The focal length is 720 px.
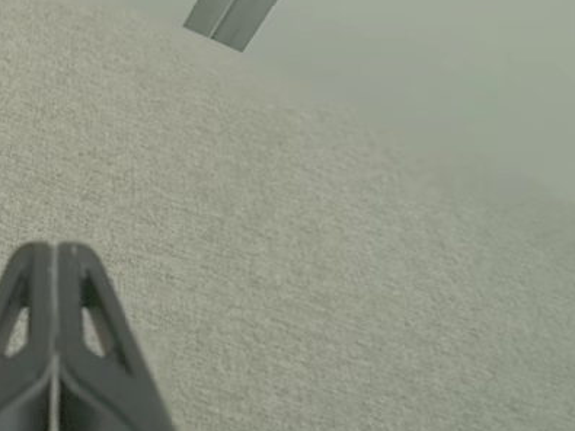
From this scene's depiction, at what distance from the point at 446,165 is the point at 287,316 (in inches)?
9.88

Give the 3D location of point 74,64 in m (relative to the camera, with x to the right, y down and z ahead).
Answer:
(-0.097, -0.073, 0.327)

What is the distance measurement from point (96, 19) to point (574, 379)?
29.1 cm

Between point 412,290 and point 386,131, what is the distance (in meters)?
0.18

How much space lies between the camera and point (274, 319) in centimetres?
27.3

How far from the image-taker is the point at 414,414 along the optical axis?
0.28 m

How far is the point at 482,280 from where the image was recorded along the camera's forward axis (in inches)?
15.52

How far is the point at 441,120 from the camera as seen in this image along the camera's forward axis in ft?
3.05

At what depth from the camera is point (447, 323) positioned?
341mm

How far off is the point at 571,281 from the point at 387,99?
47.0cm

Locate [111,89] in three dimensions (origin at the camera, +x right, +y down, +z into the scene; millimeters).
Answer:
(-79, -60, 329)

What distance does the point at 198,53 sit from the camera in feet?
1.43

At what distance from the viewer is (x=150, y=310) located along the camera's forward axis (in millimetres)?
237

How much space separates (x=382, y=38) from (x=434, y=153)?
36.9 centimetres

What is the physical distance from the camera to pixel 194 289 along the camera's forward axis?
0.26 m

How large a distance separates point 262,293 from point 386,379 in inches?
2.14

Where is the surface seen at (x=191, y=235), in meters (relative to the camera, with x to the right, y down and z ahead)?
(-0.036, 0.007, 0.280)

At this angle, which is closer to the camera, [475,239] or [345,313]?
[345,313]

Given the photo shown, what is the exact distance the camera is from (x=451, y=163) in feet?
1.68
